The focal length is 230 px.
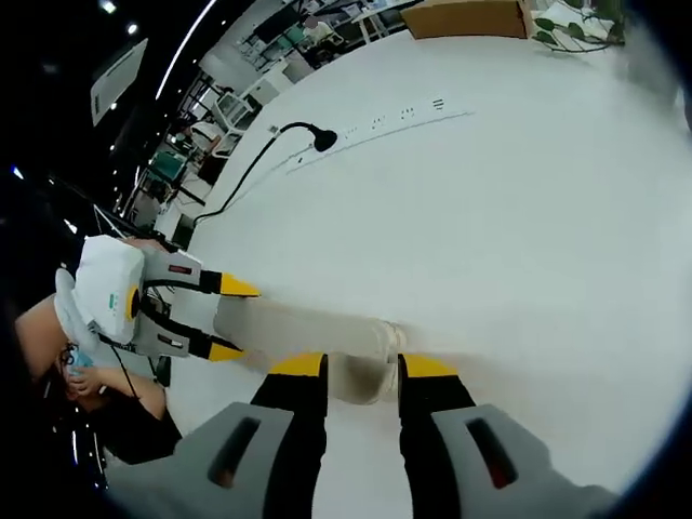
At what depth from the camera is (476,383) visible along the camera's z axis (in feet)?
0.372

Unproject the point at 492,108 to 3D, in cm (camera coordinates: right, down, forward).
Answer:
(15.0, -15.9, 18.4)

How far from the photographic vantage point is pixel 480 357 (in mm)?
119

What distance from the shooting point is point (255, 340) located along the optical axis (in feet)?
0.617

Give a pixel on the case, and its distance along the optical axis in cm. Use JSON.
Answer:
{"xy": [302, 331], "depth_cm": 15.9}

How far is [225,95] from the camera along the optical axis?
97.13 inches

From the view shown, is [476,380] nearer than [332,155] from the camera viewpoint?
Yes

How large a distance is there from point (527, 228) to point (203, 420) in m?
0.490

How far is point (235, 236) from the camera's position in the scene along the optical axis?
36.3 cm

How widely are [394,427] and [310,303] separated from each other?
5.21 inches

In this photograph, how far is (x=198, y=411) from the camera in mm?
251

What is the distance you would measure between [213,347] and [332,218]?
0.181 meters

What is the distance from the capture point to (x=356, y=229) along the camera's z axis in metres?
0.216

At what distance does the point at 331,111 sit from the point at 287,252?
28.6 centimetres

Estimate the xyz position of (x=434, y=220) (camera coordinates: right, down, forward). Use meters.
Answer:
(0.062, -0.026, 0.176)

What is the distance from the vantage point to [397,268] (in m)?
0.177

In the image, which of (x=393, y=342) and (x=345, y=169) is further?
(x=345, y=169)

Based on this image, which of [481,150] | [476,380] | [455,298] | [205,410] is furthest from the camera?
[205,410]
